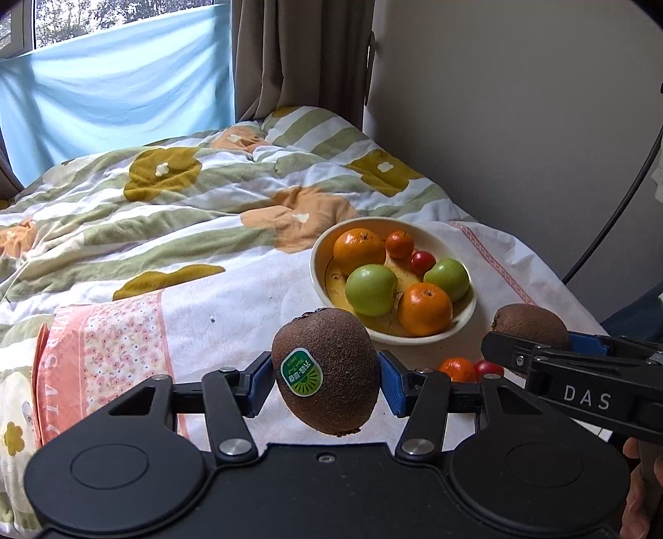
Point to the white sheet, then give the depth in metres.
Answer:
(232, 307), 0.328 metres

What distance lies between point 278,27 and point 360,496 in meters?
1.26

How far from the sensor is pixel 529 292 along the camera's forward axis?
1.274 feet

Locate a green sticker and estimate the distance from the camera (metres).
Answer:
[302,372], 0.123 metres

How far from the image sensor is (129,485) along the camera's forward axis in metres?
0.04

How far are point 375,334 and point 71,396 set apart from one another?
0.33 meters

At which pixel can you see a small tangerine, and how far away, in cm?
(458, 369), 26.5 cm

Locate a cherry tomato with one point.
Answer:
[487, 367]

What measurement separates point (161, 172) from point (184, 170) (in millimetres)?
78

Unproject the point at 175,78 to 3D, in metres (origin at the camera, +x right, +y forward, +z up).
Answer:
(-0.659, 0.999, 0.913)

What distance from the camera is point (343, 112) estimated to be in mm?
1300

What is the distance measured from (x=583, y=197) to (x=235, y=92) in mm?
1288

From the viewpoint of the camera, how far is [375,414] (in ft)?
0.86

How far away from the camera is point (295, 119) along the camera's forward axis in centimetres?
102.0

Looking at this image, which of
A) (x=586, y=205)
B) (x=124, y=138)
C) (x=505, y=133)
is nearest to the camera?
(x=586, y=205)

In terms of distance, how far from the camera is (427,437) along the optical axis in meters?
0.06

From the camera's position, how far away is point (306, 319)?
0.14 meters

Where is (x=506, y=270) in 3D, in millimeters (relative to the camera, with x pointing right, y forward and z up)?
(276, 416, 28)

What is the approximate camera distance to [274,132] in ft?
3.46

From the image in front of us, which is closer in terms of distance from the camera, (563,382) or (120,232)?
(563,382)

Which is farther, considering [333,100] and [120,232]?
[333,100]
